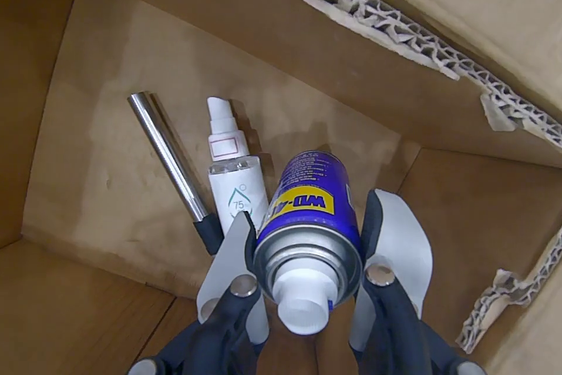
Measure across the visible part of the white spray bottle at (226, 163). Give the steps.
Physical size ≈ 3.5 cm
Endpoints: (209, 167), (258, 158)
Size in pixels = √((258 − 209)² + (167 − 158)²) = 50 px
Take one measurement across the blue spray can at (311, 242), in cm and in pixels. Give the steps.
Physical size ≈ 3.7 cm
Endpoints: (256, 246), (359, 239)
Size in pixels = √((359 − 256)² + (246 − 239)²) = 103 px
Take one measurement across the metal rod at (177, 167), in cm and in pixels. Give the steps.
Physical size ≈ 10.5 cm
Endpoints: (137, 93), (204, 217)
Size in pixels = √((204 − 137)² + (217 − 93)²) = 141 px
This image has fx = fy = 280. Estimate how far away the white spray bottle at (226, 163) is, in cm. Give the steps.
Depth = focal length × physical size ÷ size in pixels = 280 × 3.5 ÷ 50 = 19.6 cm
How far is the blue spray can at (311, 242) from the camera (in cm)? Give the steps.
Depth = focal length × physical size ÷ size in pixels = 280 × 3.7 ÷ 103 = 10.1 cm
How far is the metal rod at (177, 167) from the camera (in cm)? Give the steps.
Depth = focal length × physical size ÷ size in pixels = 280 × 10.5 ÷ 141 = 20.9 cm
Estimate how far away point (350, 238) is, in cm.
10.1
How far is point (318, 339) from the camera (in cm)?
28.4
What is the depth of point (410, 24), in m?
0.076
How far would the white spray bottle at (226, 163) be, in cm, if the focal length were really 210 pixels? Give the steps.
Depth = focal length × physical size ÷ size in pixels = 210 × 3.5 ÷ 50 = 14.7 cm
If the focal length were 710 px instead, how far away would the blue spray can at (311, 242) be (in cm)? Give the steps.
Depth = focal length × physical size ÷ size in pixels = 710 × 3.7 ÷ 103 = 25.5 cm
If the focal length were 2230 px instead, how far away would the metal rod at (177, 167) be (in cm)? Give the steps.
Depth = focal length × physical size ÷ size in pixels = 2230 × 10.5 ÷ 141 = 166.1 cm
